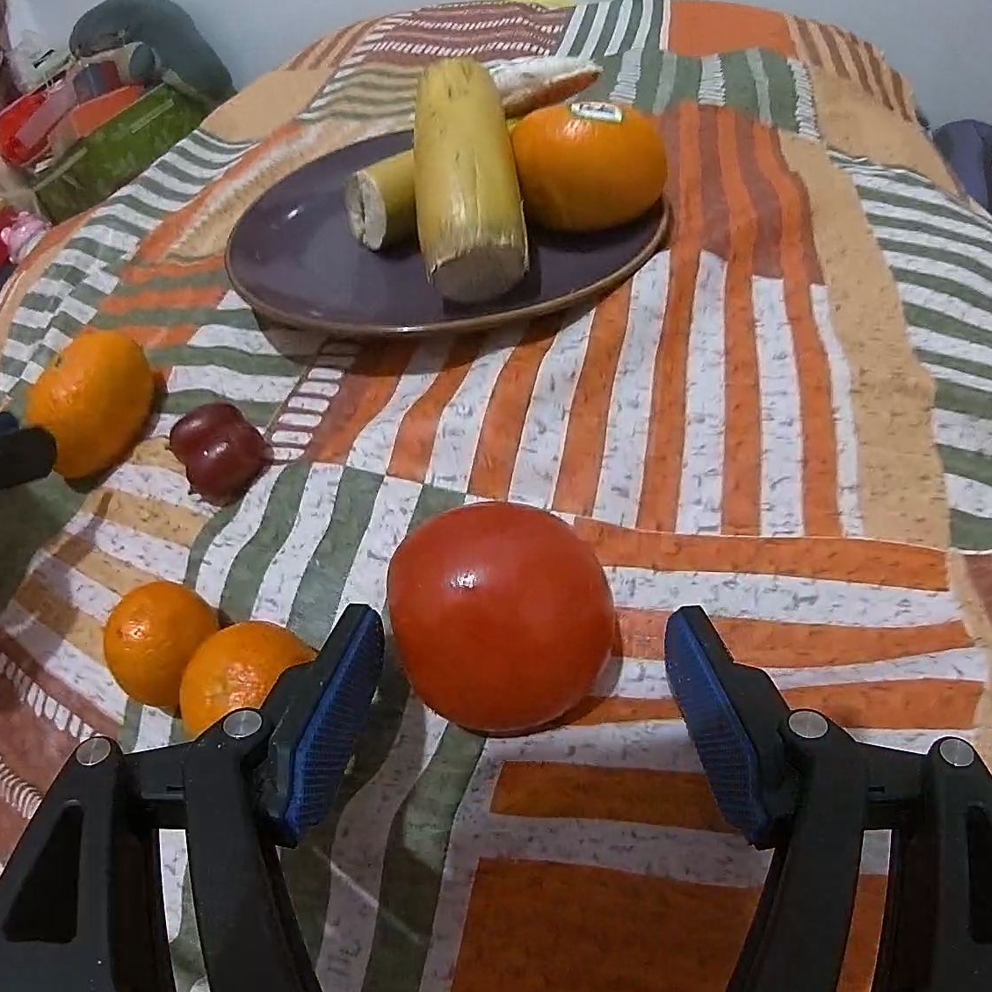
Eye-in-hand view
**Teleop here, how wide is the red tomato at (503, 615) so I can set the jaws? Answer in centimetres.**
4.4 centimetres

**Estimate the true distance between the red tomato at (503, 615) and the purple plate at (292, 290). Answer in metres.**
0.159 metres

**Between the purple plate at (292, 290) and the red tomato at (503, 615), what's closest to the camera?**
the red tomato

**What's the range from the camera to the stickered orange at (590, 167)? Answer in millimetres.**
171 millimetres

